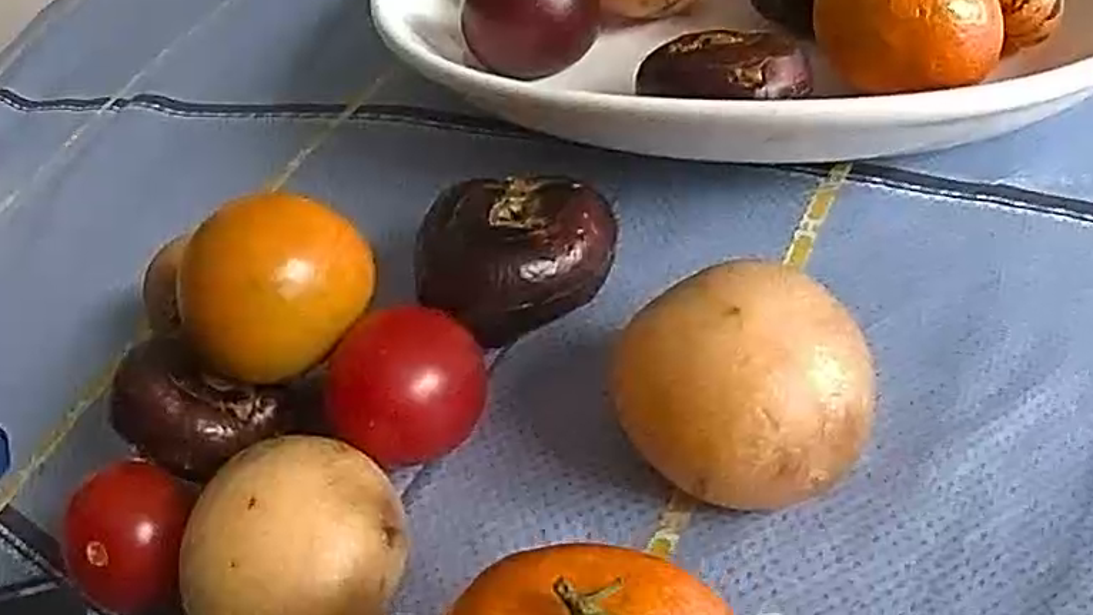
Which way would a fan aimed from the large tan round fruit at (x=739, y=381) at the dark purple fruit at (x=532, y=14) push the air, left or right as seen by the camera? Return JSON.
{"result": "left"}
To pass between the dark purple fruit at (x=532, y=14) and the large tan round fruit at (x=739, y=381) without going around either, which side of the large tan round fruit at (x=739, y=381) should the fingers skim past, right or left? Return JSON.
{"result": "left"}
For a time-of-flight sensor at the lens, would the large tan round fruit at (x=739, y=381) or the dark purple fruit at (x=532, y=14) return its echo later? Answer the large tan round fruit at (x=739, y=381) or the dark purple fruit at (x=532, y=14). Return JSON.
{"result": "the dark purple fruit"}
